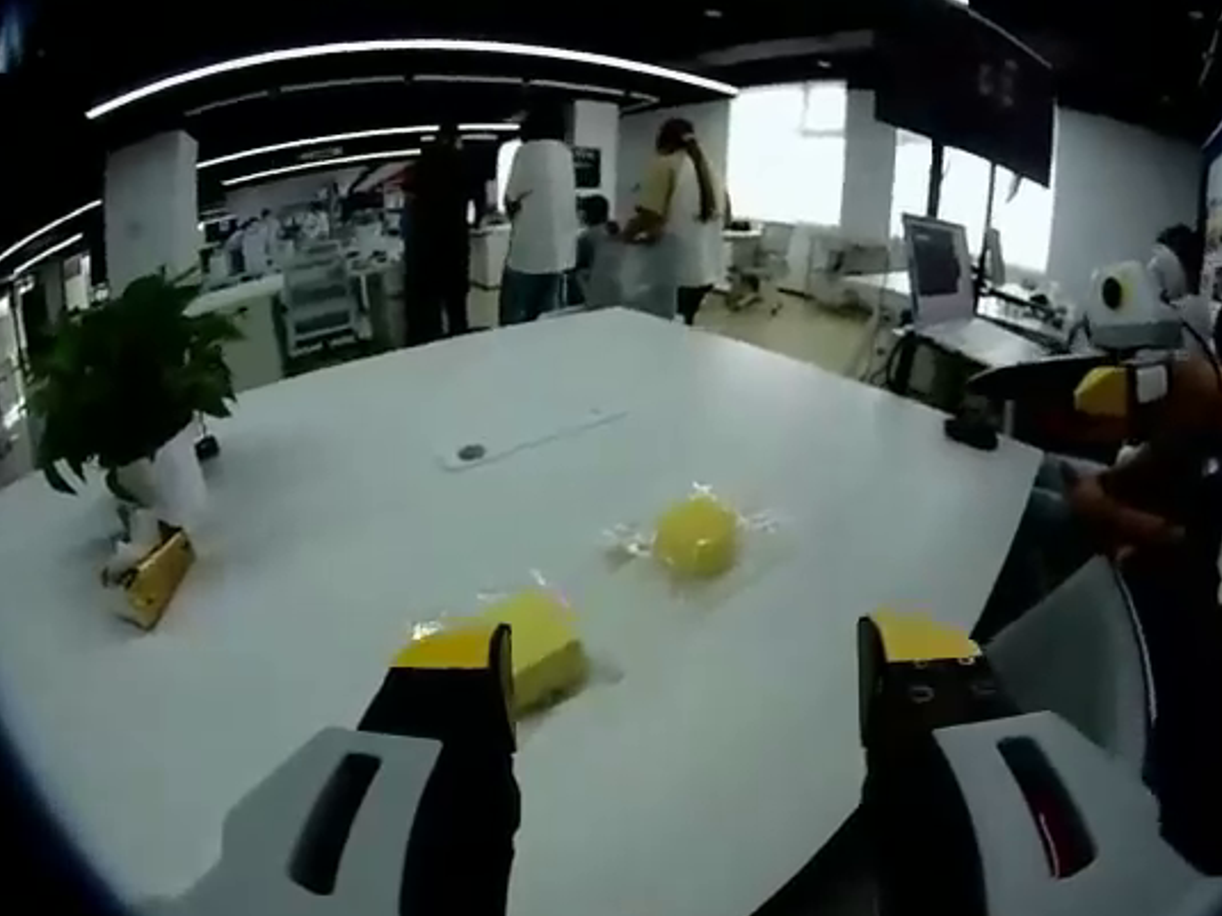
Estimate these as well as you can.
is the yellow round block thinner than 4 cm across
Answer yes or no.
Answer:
no
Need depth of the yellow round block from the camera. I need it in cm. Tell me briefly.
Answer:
It's about 45.3 cm away.
